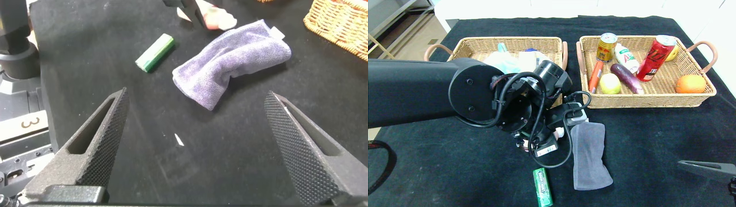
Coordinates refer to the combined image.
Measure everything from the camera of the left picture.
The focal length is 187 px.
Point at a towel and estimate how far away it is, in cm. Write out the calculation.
Position in the image: (233, 60)
Edge pixels: (184, 93), (274, 34)
Span in the image = √((274 - 184)² + (93 - 34)²) = 108 px
Real span ≈ 16.5 cm
Depth = focal length · real span / span in the image = 187 · 16.5 / 108 = 28.6 cm
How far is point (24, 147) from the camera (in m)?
0.395
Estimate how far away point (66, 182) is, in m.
0.065
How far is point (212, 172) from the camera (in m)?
0.245
